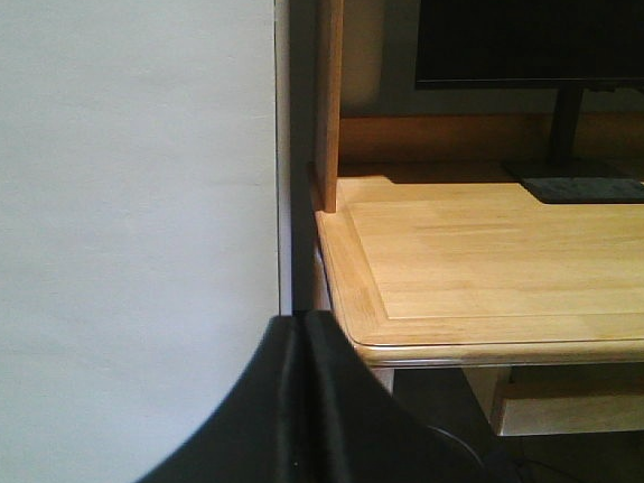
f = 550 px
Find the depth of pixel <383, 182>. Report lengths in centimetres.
Approximately 87.2 centimetres.
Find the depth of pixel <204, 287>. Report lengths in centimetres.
Approximately 78.8 centimetres.
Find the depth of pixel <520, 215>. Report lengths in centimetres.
Approximately 75.5 centimetres.
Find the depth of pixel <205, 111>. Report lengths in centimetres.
Approximately 68.2 centimetres.
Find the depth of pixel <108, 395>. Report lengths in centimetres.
Approximately 85.1 centimetres.
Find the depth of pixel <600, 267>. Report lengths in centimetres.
Approximately 62.9 centimetres.
